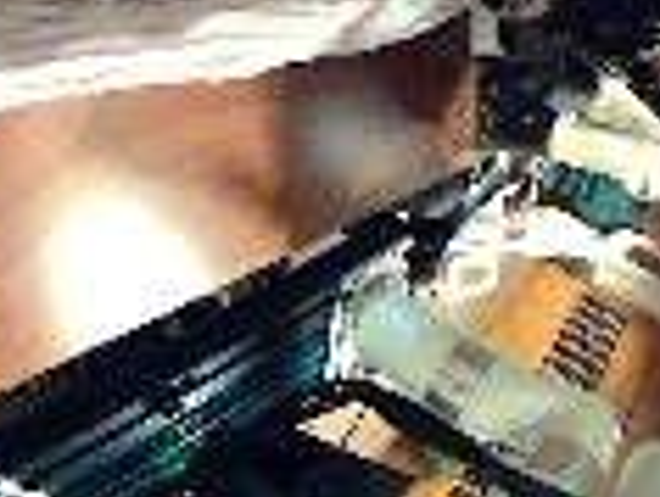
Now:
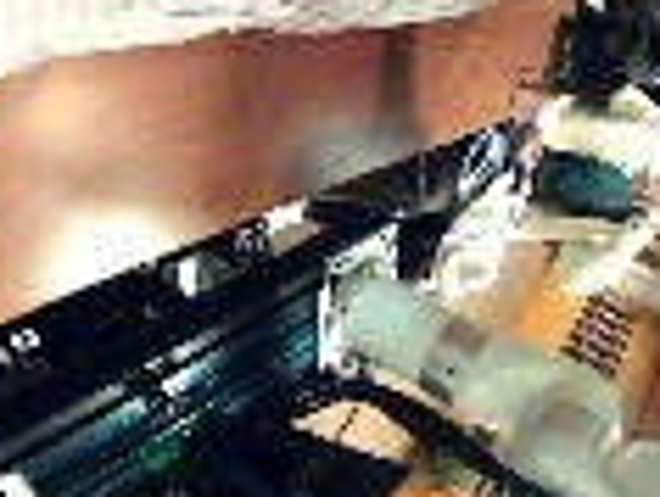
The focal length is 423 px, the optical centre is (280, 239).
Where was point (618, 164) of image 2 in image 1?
[620, 179]
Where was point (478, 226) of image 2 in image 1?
[484, 232]
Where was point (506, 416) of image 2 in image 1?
[509, 427]
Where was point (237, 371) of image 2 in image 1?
[253, 384]
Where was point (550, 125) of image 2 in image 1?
[559, 140]
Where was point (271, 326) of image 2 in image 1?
[286, 341]
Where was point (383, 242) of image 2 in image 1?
[394, 259]
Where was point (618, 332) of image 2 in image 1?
[607, 331]
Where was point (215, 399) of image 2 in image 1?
[230, 410]
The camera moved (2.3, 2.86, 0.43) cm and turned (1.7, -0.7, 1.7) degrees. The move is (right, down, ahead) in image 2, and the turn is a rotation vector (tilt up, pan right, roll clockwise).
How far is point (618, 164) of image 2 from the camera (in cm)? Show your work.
In image 1: (620, 179)
Lens distortion: too large to triangulate
Depth ≈ 93.7 cm
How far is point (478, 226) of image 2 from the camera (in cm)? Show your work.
In image 1: (484, 232)
Lens distortion: too large to triangulate
Depth ≈ 87.8 cm
